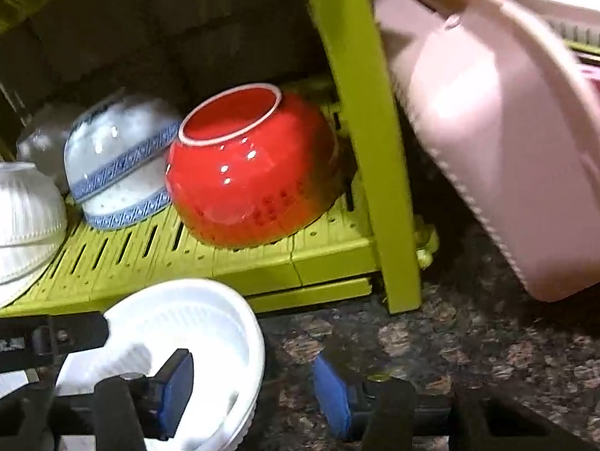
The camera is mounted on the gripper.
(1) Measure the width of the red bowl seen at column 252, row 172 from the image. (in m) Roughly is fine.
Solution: 0.11
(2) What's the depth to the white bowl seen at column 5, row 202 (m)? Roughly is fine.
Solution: 0.29
